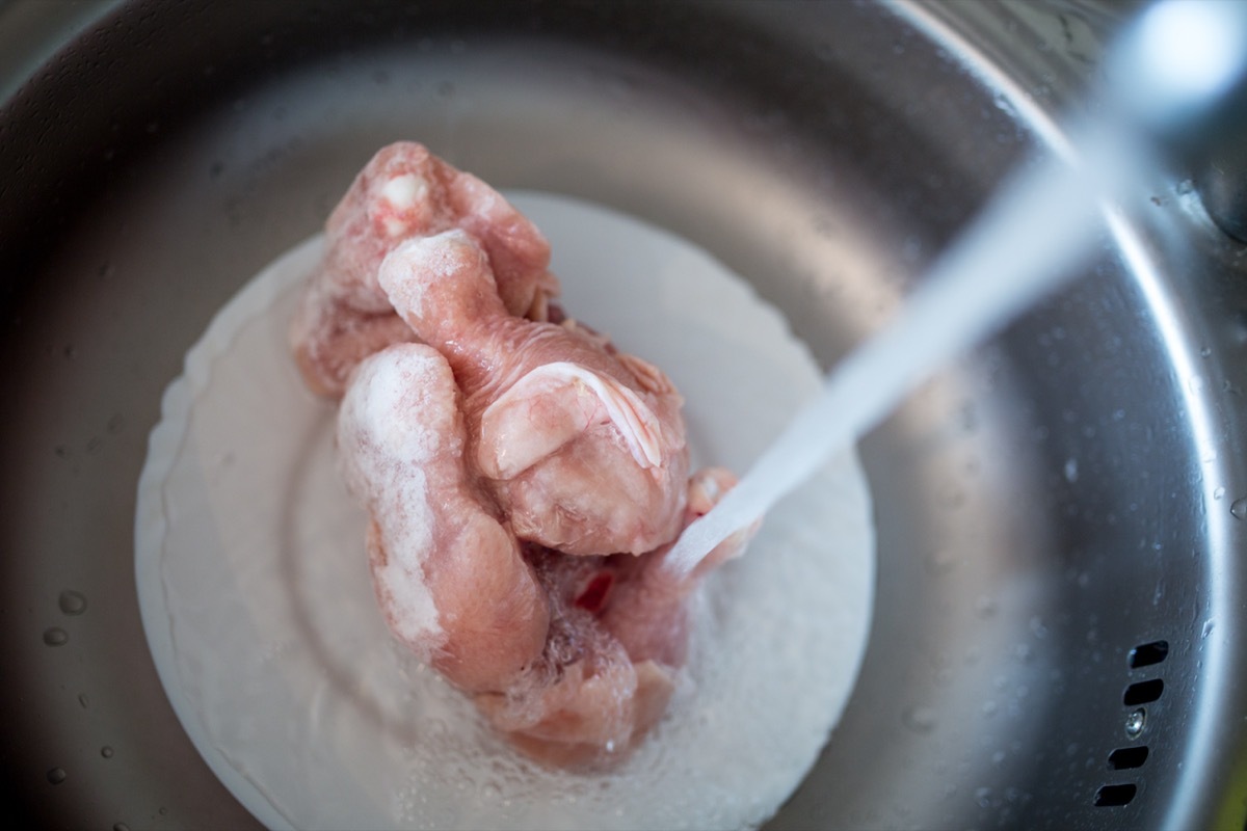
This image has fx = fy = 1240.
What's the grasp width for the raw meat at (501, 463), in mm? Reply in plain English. Close to 94 mm.
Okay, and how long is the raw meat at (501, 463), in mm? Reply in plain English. About 184 mm.
